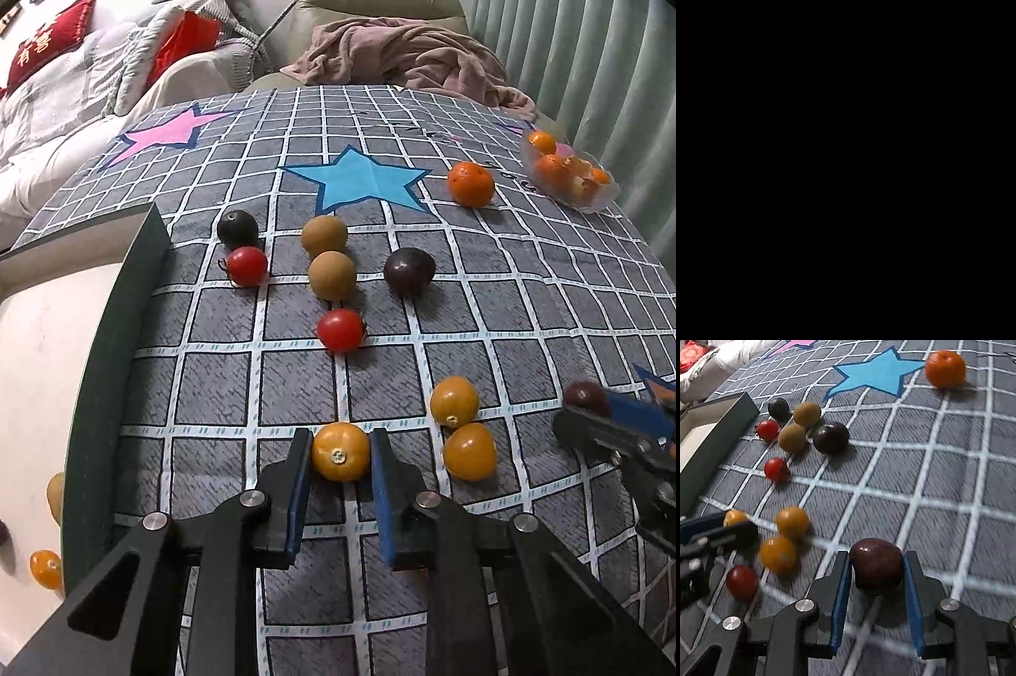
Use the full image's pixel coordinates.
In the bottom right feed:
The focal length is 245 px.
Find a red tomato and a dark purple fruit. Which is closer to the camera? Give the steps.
Red tomato: at (742, 582), depth ≈ 13.2 cm
Dark purple fruit: at (876, 564), depth ≈ 10.4 cm
Comparison: 10.4 < 13.2
Answer: dark purple fruit
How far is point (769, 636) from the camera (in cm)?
6.2
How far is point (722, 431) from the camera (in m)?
0.236
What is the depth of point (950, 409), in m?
0.189
